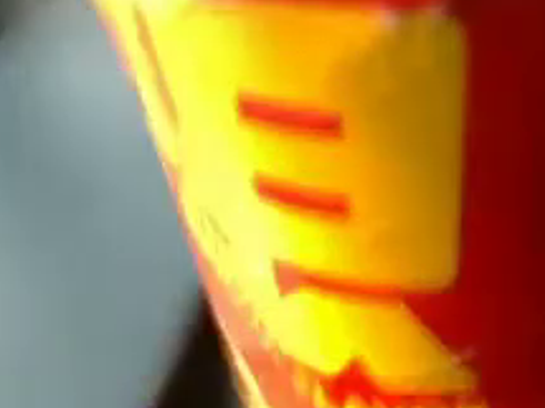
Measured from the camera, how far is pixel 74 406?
0.682ft

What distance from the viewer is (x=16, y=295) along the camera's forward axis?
239mm

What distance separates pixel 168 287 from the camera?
0.228m

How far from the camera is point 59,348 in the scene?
222 millimetres

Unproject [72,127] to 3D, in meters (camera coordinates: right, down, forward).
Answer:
(-0.064, -0.025, 0.287)

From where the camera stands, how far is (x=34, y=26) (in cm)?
33.2

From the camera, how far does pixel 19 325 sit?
0.231 m

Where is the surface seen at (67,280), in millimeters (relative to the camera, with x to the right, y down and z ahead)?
(-55, 21, 239)

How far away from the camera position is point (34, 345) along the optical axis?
8.86 inches

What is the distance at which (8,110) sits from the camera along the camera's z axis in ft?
0.989

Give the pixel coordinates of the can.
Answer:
[452, 148]
